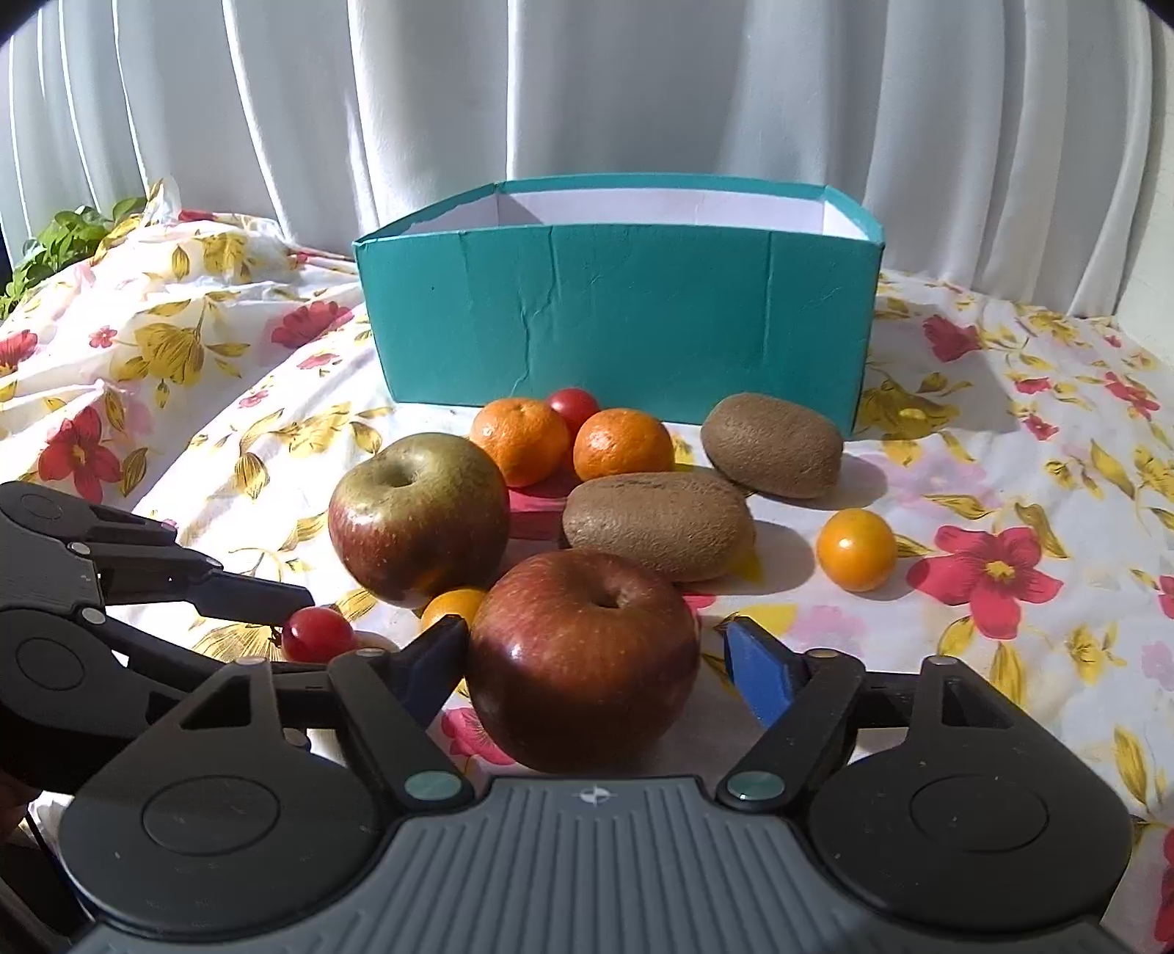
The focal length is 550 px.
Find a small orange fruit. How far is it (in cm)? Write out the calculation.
Pixel: (523, 435)
Edges: (493, 401), (552, 472)
Size in the image = sqrt((552 - 493)^2 + (472 - 401)^2) = 92 px
Physical size ≈ 4.3 cm
Distance = focal length * physical size / size in the image = 550 * 4.3 / 92 = 25.7 cm
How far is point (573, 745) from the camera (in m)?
0.119
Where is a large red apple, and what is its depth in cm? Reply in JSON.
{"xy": [585, 647], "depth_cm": 12.7}
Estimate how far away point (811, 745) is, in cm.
6.3
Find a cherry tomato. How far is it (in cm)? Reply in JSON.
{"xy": [315, 634], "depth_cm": 17.2}
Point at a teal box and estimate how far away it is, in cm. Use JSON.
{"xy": [666, 296], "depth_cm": 24.7}
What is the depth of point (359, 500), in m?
0.175
